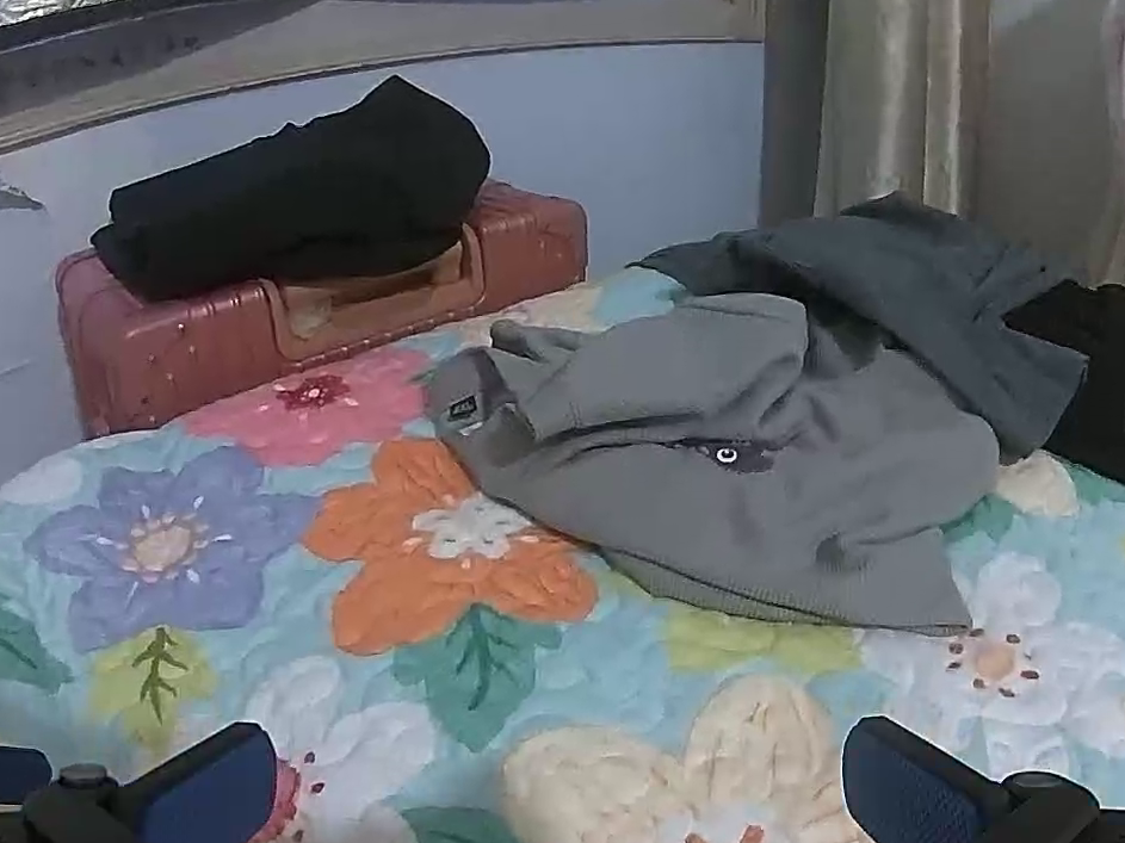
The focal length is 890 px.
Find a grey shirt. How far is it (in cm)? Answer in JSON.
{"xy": [761, 460], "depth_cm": 44.2}
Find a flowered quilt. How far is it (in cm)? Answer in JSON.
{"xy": [536, 768], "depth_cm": 32.1}
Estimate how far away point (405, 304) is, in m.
0.667
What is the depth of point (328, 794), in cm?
31.4
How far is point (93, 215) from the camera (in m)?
0.734
